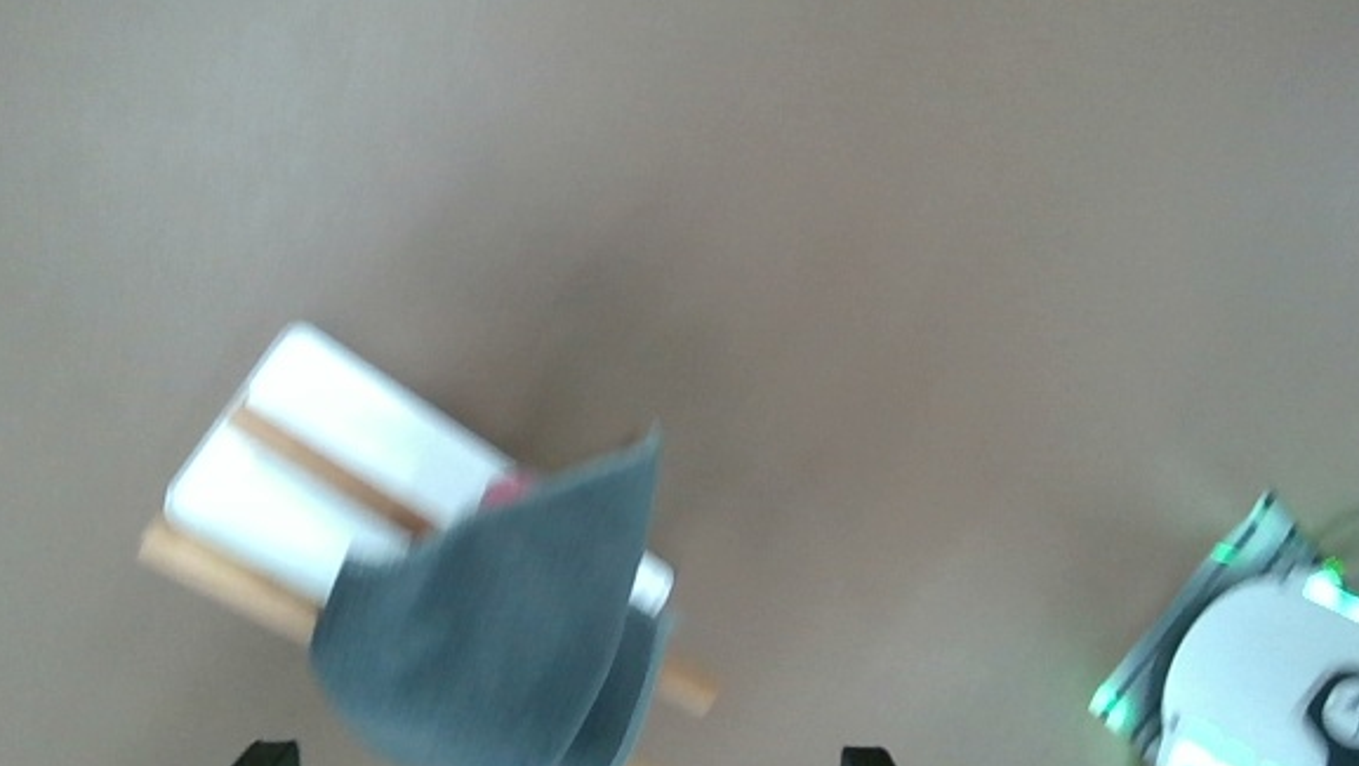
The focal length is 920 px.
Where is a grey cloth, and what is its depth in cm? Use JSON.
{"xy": [524, 696], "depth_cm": 32.0}
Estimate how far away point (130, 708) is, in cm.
43.4
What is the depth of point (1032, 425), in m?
0.558
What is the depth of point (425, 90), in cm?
41.7
